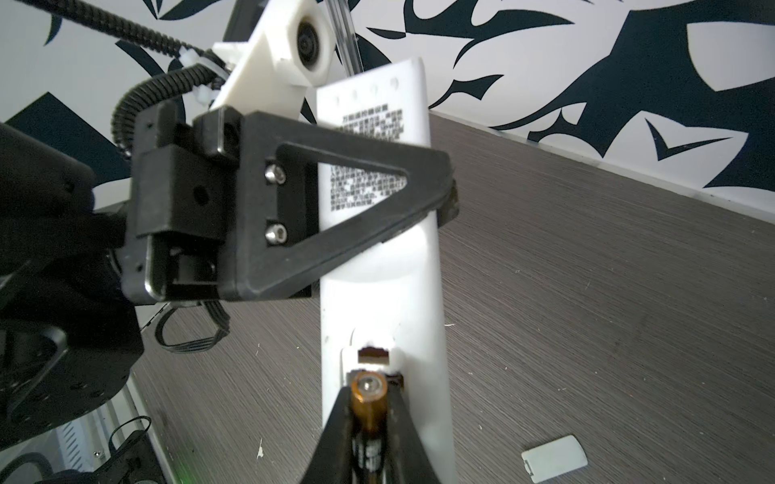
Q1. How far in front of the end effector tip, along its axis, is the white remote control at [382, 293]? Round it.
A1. About 2 cm.

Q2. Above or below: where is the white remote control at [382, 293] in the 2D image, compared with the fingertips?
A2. Above.

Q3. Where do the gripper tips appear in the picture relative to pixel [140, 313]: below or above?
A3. Below.

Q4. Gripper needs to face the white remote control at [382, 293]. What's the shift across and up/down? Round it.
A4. 1 cm to the right, 3 cm up.

